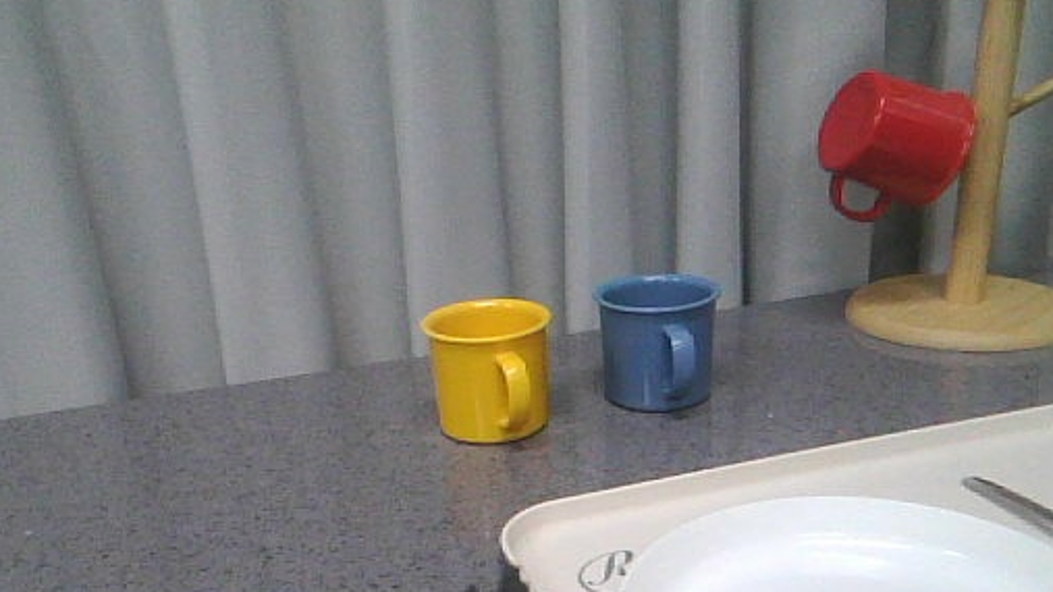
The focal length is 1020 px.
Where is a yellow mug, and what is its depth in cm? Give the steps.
Position in the image: (487, 366)
Edges: (434, 379), (549, 363)
Apparent size = √((549 − 434)² + (379 − 363)²) = 116 px
Actual size ≈ 7.0 cm
Depth = focal length × actual size / apparent size = 1020 × 7.0 / 116 = 61.6 cm
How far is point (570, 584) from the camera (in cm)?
45.6
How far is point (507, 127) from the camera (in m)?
0.745
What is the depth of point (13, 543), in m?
0.538
